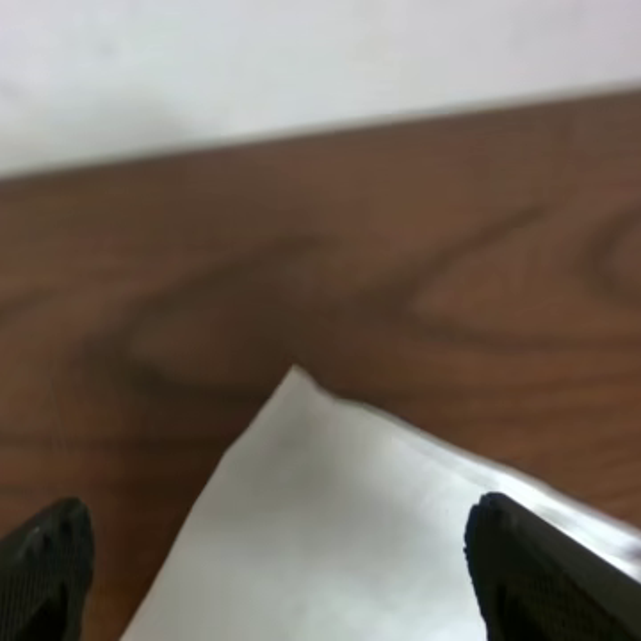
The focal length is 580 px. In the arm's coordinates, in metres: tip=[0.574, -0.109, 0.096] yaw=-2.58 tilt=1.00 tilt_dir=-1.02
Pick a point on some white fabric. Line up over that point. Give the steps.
White fabric: at (319, 549)
Going straight down, the gripper lands at: (271, 593)
Gap right in the image ≈ 0.015 m
Gap up in the image ≈ 0.013 m
Image right, in the arm's axes = (cos(yaw), sin(yaw)) = (cos(-2.58), sin(-2.58)) = (-0.846, -0.533)
Image up, in the arm's axes = (-sin(yaw), cos(yaw)) = (0.533, -0.846)
Move = gap right * image right + gap up * image up = 0.015 * (-0.846, -0.533) + 0.013 * (0.533, -0.846) = (-0.006, -0.019) m
New position = tip + move = (0.574, -0.109) + (-0.006, -0.019) = (0.568, -0.128) m
Length of the move = sqrt((-0.006)^2 + (-0.019)^2) = 0.01992 m
Lined up before the move (within 0.02 m)? 0.01992 < 0.02, so yes
